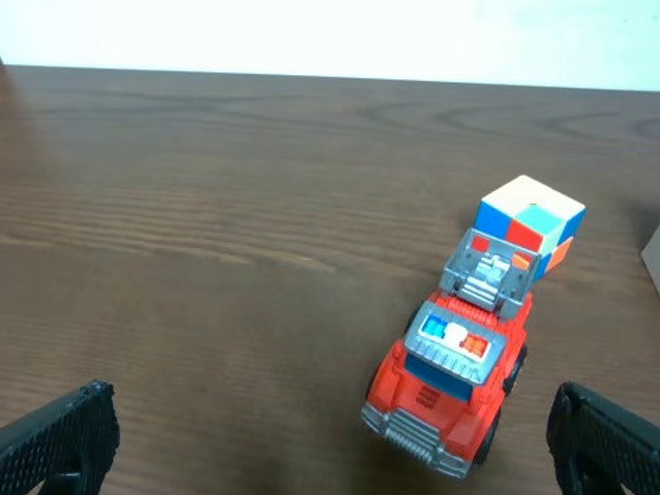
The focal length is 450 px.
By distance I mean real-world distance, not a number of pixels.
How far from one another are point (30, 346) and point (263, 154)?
260 mm

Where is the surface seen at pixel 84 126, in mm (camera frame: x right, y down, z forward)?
(-272, -135, 496)

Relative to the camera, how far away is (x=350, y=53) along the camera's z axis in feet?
1.873

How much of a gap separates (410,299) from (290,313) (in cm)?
8.2

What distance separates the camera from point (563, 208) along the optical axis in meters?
0.298

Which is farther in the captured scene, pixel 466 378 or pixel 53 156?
pixel 53 156

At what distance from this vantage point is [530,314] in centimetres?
29.8

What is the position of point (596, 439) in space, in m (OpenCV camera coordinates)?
(0.048, 0.035, 0.082)

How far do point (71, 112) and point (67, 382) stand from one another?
38.3cm

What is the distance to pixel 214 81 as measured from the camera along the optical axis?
0.584 metres

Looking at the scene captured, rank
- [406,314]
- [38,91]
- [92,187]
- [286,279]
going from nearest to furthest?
[406,314] < [286,279] < [92,187] < [38,91]

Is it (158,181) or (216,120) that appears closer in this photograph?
(158,181)

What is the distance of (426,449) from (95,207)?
1.088 ft

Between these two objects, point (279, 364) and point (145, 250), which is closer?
point (279, 364)

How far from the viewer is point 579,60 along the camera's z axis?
54.2 centimetres

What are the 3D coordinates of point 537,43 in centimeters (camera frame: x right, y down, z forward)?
(24.7, -24.2, 53.6)

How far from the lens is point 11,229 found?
366 millimetres

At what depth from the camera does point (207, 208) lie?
0.385 metres

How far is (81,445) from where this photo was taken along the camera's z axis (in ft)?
0.273

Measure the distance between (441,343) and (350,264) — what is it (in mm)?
142

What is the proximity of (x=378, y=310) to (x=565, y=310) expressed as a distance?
0.124 m

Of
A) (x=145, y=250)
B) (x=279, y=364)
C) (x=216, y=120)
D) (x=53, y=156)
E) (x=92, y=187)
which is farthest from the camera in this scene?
(x=216, y=120)

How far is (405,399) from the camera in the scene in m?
0.210
